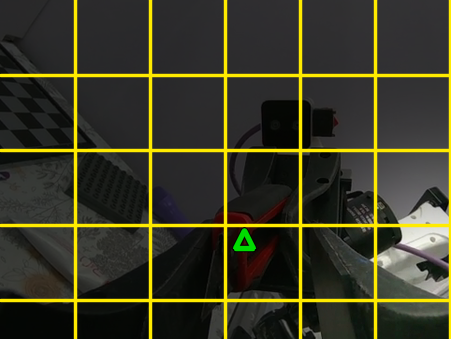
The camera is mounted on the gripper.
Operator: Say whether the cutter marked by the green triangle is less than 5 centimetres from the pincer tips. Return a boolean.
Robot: true
